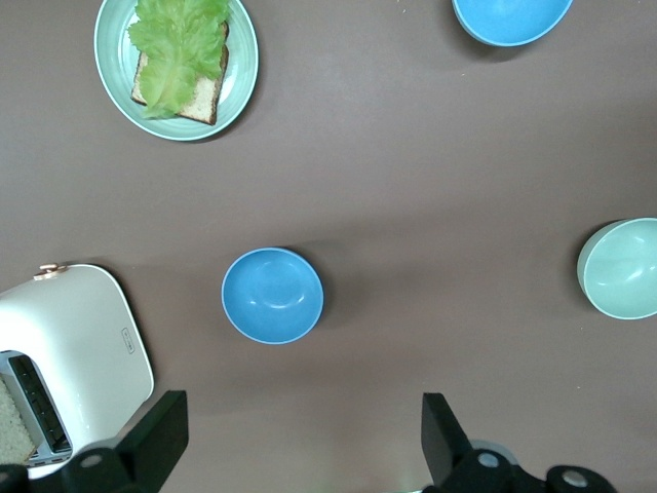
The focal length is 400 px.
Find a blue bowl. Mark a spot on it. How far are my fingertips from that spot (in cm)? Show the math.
Where the fingertips would meet: pixel (306, 401), depth: about 16.4 cm
Blue bowl: pixel (272, 293), depth: about 57.0 cm
Forward = object depth - fingertip depth = 57.0 - 16.4 = 40.6 cm
Right of the fingertips: about -7.4 cm
Down from the fingertips: about -0.2 cm
Total distance = sqrt(forward^2 + right^2 + down^2) = sqrt(40.6^2 + (-7.4)^2 + (-0.2)^2) = 41.3 cm
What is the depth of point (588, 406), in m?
0.611
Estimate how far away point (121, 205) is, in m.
0.558
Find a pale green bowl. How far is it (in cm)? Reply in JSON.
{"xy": [617, 264], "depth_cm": 54.6}
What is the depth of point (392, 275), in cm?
56.9
